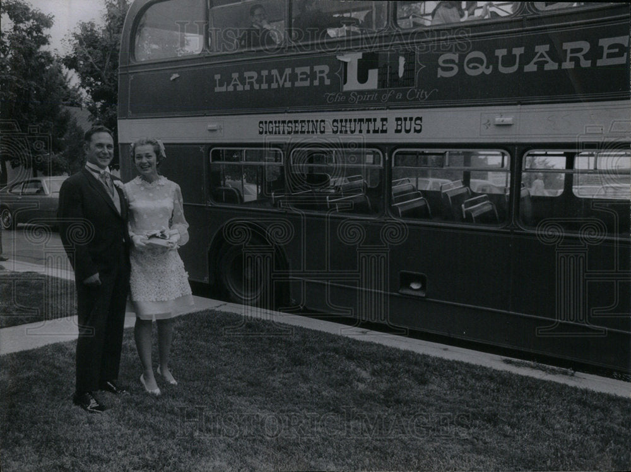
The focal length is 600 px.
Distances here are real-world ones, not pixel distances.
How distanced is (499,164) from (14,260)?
28.9 ft

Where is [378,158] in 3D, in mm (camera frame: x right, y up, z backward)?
(641, 781, -6059)

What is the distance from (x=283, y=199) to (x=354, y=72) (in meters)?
1.67

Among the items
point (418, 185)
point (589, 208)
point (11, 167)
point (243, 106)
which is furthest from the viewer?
point (11, 167)

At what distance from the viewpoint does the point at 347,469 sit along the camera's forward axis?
3.42m

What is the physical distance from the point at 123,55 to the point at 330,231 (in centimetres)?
410

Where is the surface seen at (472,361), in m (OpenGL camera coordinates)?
(1.43, -1.14, -5.45)

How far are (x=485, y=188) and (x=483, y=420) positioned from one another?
2169 millimetres

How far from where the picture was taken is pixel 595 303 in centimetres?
496

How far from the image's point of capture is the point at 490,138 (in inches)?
210

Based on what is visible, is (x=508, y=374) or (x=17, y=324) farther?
(x=17, y=324)

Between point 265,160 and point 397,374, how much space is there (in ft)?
10.2

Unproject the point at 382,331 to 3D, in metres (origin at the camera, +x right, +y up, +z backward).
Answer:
(0.73, -1.04, -6.55)

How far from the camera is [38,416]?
400 centimetres

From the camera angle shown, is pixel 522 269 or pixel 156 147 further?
pixel 522 269

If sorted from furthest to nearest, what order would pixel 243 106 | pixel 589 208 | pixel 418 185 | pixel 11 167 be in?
pixel 11 167, pixel 243 106, pixel 418 185, pixel 589 208

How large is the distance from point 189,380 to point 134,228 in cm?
131

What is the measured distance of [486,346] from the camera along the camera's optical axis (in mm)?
6066

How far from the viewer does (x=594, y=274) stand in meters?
4.93

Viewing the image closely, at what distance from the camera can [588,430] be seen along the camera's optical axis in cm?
402

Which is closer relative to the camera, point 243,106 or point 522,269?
point 522,269

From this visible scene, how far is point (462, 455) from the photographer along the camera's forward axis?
11.9ft

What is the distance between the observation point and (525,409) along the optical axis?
4328mm
